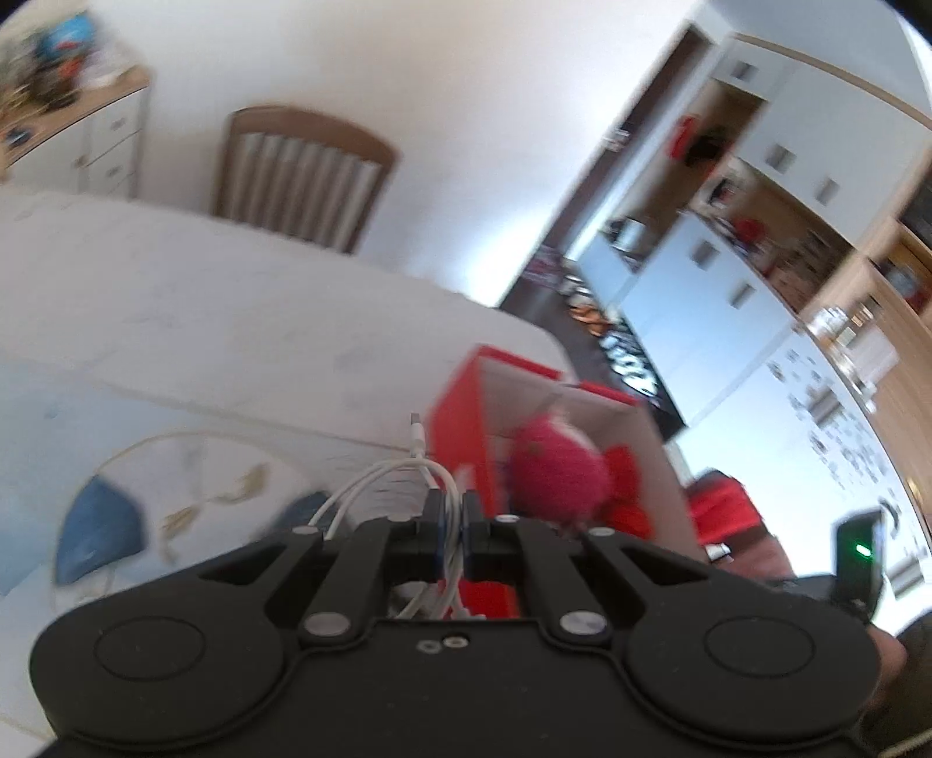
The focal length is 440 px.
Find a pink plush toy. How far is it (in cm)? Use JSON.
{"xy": [558, 474], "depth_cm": 32.3}
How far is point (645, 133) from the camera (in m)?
2.332
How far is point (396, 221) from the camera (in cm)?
120.0
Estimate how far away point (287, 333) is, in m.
0.420
